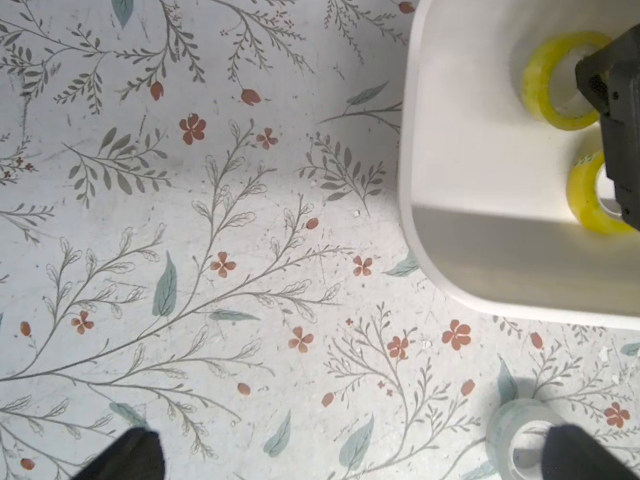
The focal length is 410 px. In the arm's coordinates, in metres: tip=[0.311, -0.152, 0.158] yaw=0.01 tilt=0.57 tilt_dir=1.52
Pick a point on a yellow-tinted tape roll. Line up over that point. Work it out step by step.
Yellow-tinted tape roll: at (591, 216)
Spot straight below the gripper: (338, 332)
Gap right in the image ≈ 0.146 m
Gap up in the image ≈ 0.064 m
Image right, in the arm's axes = (cos(yaw), sin(yaw)) = (cos(0.01), sin(0.01)) = (1.000, 0.010)
Image up, in the arm's axes = (-sin(yaw), cos(yaw)) = (-0.010, 1.000)
Move = gap right * image right + gap up * image up = 0.146 * (1.000, 0.010) + 0.064 * (-0.010, 1.000) = (0.145, 0.065) m
New position = tip + move = (0.311, -0.152) + (0.145, 0.065) = (0.456, -0.087) m
Distance to move = sqrt(0.145^2 + 0.065^2) = 0.159 m
Lined up already (within 0.02 m)? 0.159 >= 0.02, so no
